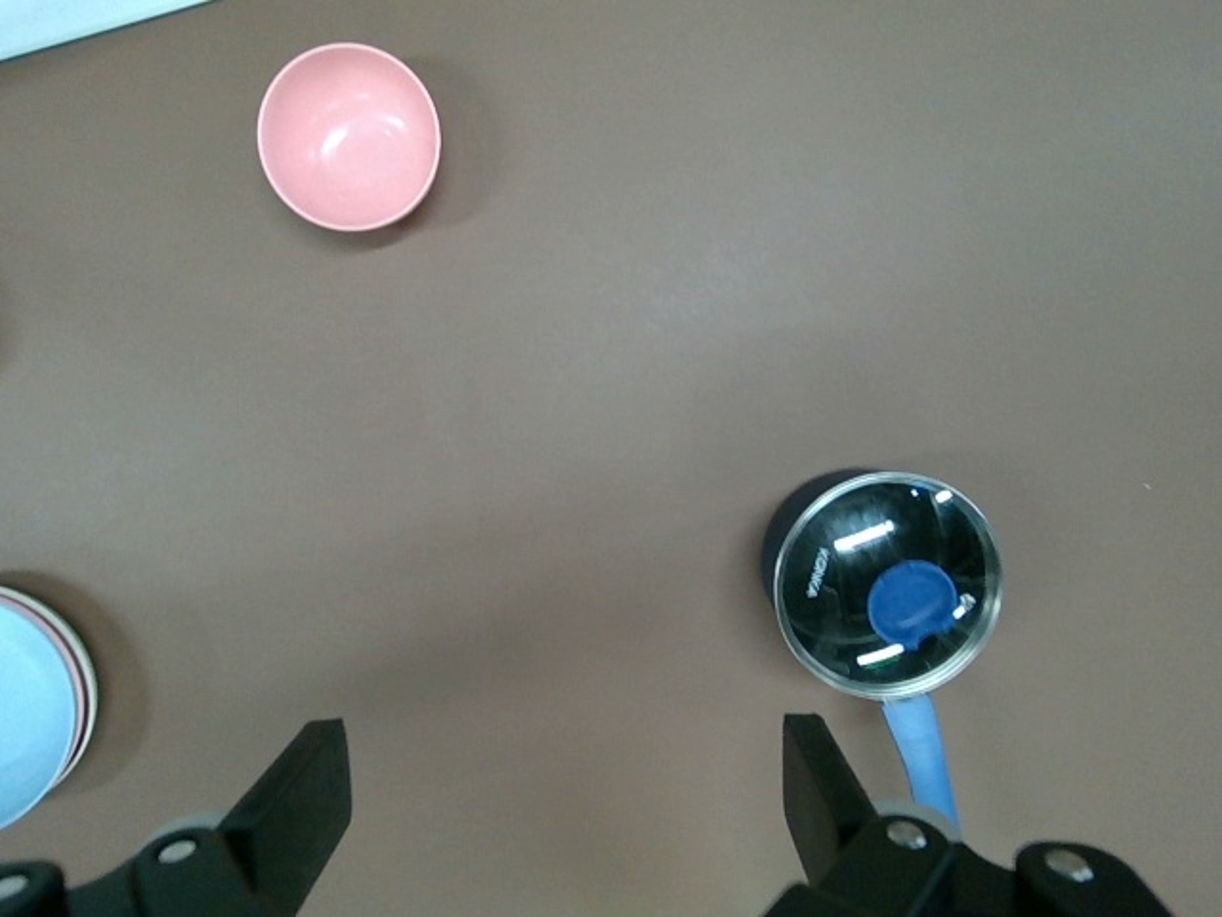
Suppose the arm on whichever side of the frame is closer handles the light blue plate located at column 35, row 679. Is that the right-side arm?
no
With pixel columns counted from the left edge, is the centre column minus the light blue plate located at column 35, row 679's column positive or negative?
positive
